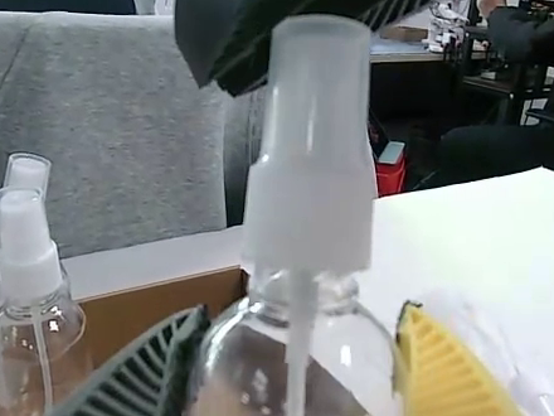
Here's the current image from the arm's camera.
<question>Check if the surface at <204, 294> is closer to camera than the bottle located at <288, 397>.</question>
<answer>no</answer>
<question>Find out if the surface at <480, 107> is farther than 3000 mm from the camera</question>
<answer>no</answer>
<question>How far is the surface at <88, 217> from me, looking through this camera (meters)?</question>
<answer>0.477 m</answer>
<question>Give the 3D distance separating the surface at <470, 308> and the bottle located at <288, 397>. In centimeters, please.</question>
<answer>37.3 cm</answer>
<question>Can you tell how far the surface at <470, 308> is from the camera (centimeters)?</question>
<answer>43.7 cm</answer>
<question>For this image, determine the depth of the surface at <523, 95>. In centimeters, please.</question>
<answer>197.3 cm</answer>
